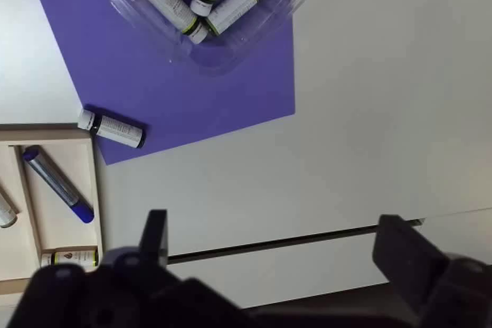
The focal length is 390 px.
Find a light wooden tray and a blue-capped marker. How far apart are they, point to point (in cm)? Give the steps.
Light wooden tray: at (3, 134), depth ~ 44.3 cm
Blue-capped marker: at (57, 183), depth ~ 49.4 cm
Gap in the image plane ~ 7.0 cm
Depth gap = 49.4 - 44.3 = 5.1 cm
Distance = sqrt(gap in the image plane**2 + depth gap**2) = sqrt(7.0**2 + 5.1**2) = 8.7 cm
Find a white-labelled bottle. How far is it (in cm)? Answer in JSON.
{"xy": [119, 131], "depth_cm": 45.7}
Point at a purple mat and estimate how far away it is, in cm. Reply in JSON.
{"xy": [188, 106], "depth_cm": 48.1}
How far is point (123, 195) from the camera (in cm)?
54.3
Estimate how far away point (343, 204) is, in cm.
64.5
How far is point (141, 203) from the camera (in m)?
0.556
